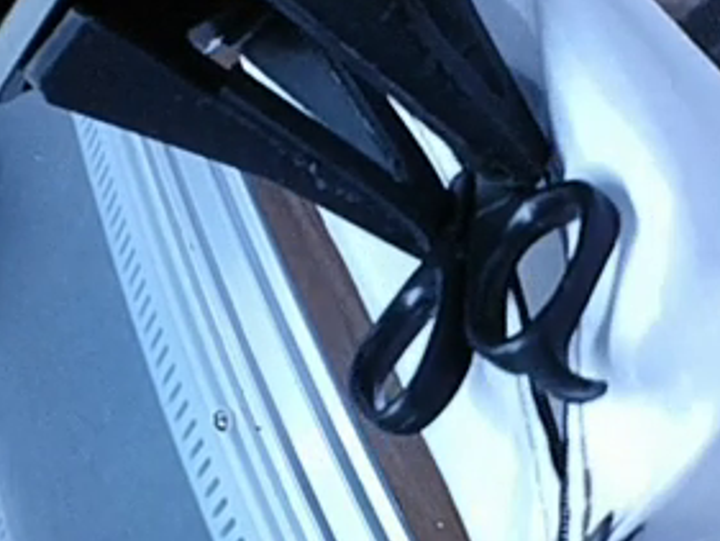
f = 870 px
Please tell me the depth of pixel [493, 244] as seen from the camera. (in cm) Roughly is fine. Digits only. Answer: 12
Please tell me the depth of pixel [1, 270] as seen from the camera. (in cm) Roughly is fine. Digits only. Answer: 68
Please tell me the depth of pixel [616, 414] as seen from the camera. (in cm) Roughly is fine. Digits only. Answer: 9
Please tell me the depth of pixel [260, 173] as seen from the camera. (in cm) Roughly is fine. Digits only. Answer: 14
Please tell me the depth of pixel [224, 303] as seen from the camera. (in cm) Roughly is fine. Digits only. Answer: 41
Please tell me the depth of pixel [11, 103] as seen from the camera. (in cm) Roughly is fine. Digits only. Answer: 68
